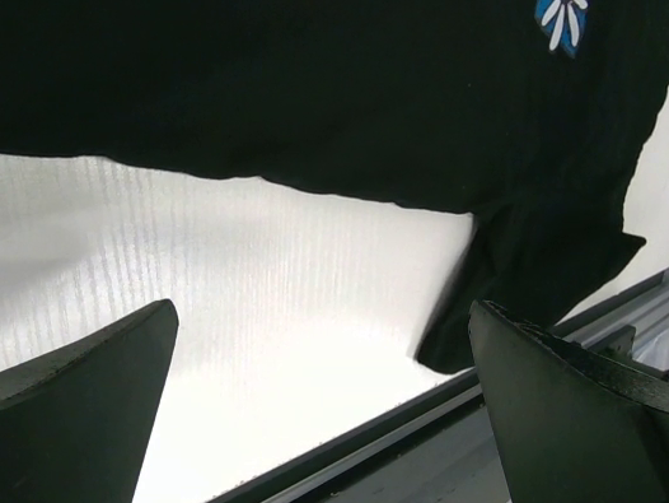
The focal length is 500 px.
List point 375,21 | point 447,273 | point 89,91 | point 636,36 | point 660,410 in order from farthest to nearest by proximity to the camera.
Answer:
point 636,36 → point 447,273 → point 375,21 → point 89,91 → point 660,410

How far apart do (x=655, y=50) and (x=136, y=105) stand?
0.44 meters

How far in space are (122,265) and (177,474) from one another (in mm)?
99

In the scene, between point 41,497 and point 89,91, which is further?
point 89,91

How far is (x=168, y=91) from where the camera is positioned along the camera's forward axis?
16.1 centimetres

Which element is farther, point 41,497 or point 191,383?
point 191,383

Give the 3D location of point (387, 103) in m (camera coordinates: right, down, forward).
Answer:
(0.024, -0.068, 0.230)

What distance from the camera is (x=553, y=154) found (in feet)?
1.15

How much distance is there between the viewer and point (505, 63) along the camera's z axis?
286 mm

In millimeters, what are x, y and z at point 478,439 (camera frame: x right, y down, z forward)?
(114, 149, 395)

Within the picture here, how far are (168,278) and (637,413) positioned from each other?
15.5cm

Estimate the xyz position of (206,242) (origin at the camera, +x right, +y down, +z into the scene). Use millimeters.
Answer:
(-49, -3, 191)

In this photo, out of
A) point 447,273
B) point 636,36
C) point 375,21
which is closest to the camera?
point 375,21

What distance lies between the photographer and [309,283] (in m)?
0.23

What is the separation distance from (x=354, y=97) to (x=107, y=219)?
11.3cm

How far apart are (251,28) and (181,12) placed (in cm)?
2.6

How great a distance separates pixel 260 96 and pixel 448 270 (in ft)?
0.56

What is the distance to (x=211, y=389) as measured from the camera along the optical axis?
21.1cm

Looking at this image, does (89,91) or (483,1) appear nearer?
(89,91)

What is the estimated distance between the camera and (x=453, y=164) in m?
0.28

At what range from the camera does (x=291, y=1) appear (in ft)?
0.61

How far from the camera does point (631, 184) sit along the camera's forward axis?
0.49 meters

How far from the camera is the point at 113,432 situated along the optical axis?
4.16 inches
